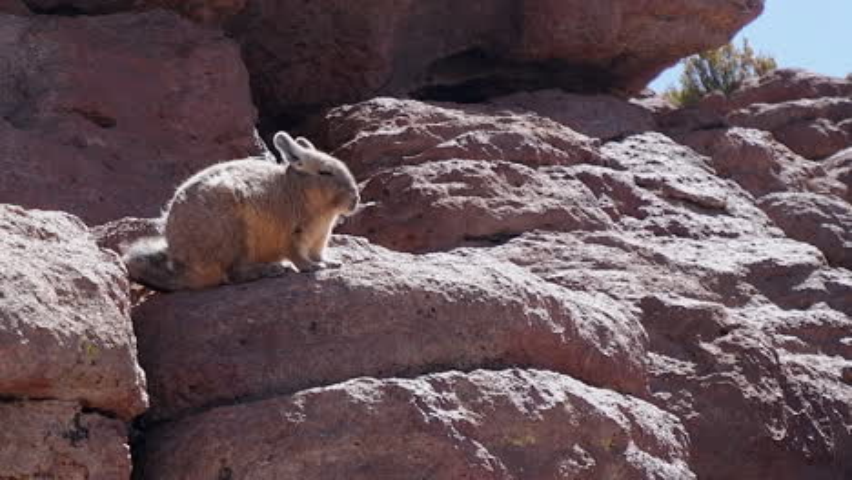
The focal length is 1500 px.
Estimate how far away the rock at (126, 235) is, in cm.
828.9
